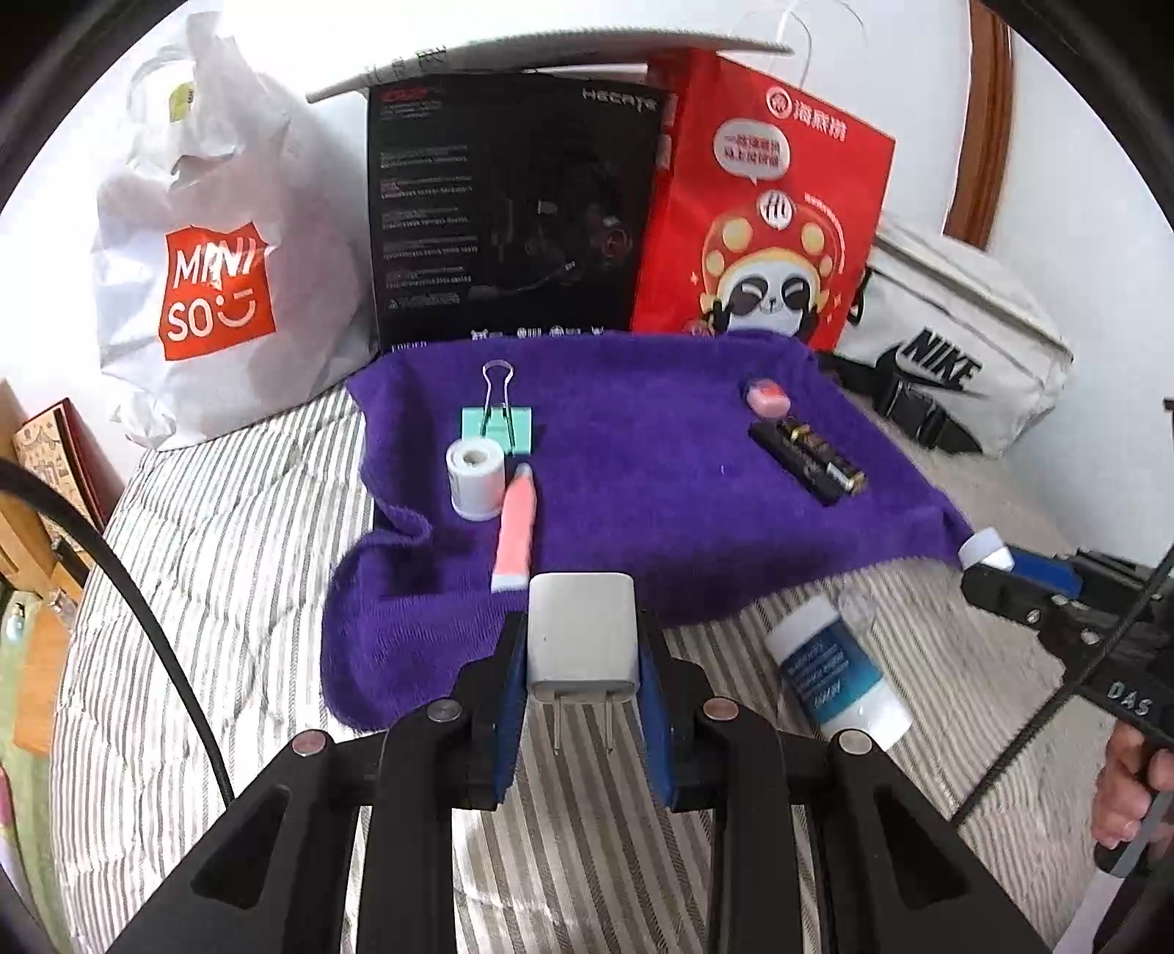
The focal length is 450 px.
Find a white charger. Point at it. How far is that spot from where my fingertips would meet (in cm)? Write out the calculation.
Where the fingertips would meet: at (579, 626), depth ≈ 13.1 cm
White charger: at (580, 624), depth ≈ 10.4 cm
Ahead = object depth − fingertip depth = 10.4 − 13.1 = -2.7 cm
Right of the fingertips ≈ 0.0 cm
Down from the fingertips ≈ -0.8 cm
Straight-line distance = √(ahead² + right² + down²) = √((-2.7)² + 0.0² + (-0.8)²) = 2.8 cm
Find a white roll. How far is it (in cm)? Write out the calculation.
Position in the image: (475, 461)
Opposite edges: (472, 438), (482, 520)
Span in pixels = √((482 − 472)² + (520 − 438)²) = 83 px
Real span ≈ 4.1 cm
Depth = focal length × real span / span in pixels = 450 × 4.1 / 83 = 22.2 cm
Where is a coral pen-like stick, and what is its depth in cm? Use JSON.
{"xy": [511, 571], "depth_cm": 19.0}
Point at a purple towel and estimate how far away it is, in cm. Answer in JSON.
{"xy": [654, 481], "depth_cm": 25.7}
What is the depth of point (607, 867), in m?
0.123
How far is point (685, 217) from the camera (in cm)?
28.4
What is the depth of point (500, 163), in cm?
23.8
